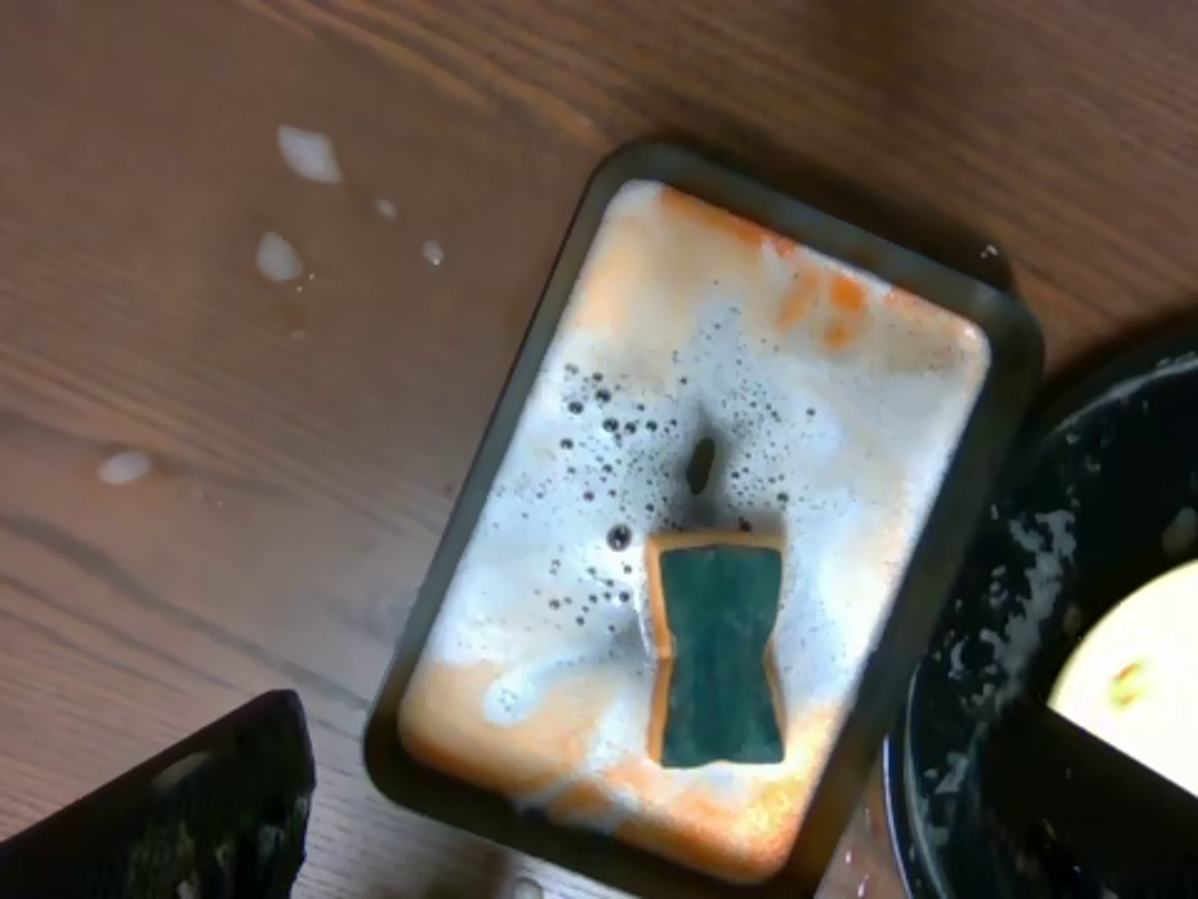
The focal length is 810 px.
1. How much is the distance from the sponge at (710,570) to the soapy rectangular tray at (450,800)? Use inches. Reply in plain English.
Just about 5.7 inches.
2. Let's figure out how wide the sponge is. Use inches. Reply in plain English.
1.7 inches, roughly.
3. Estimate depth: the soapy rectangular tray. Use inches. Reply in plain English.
Its depth is about 13.2 inches.
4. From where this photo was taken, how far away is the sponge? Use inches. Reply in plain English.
The depth is 12.7 inches.
